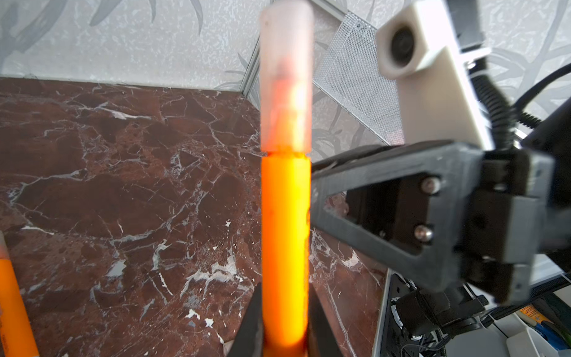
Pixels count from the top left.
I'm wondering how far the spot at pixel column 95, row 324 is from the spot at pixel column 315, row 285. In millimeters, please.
299 millimeters
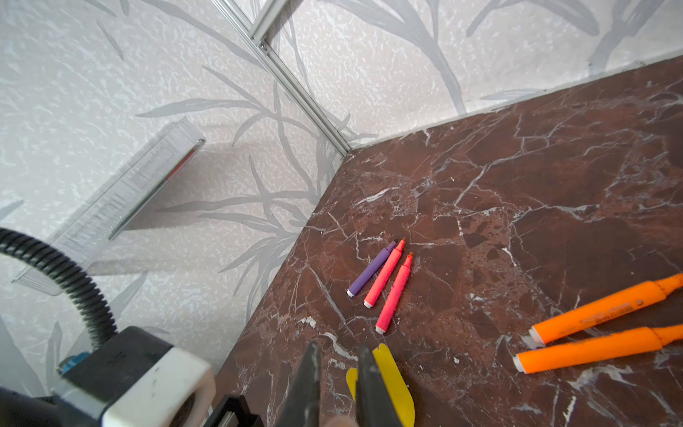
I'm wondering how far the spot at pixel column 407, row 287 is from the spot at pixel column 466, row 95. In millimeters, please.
399 millimeters
